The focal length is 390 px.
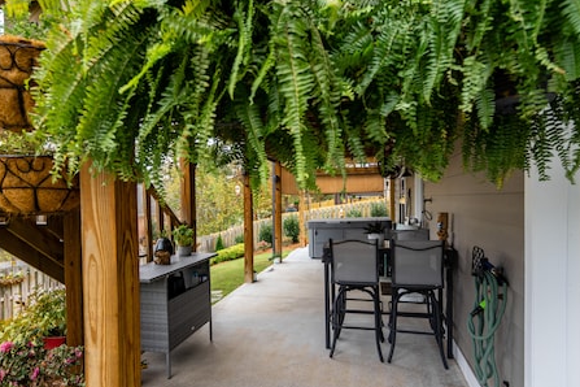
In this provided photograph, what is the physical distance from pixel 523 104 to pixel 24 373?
105 inches

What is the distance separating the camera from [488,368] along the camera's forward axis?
7.97ft

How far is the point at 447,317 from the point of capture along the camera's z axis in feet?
11.4

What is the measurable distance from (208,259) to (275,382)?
139 centimetres

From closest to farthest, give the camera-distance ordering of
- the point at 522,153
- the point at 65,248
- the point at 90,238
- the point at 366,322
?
the point at 522,153 < the point at 90,238 < the point at 65,248 < the point at 366,322

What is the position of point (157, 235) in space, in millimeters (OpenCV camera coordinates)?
(-1510, 482, 4361)

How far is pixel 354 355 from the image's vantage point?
3520 mm

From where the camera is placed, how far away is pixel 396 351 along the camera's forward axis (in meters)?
3.59

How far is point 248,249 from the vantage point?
254 inches

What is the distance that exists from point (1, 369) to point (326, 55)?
250 cm

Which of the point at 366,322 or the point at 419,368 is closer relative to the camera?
the point at 419,368

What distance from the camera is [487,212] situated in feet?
8.92

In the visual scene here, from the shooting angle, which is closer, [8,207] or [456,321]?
[8,207]

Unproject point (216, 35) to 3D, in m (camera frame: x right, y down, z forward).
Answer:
(-0.13, -0.28, 0.70)

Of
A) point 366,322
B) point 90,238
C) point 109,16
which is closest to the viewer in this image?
point 109,16

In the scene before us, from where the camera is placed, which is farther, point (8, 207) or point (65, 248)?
point (65, 248)

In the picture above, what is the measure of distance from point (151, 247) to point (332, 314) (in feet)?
6.83

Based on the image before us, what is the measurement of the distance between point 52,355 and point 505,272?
2.75m

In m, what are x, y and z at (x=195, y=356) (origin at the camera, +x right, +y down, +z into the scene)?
(-0.89, 1.53, 3.56)

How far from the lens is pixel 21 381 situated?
2.11m

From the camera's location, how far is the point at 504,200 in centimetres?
238

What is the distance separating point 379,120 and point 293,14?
27cm

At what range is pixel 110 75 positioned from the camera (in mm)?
762
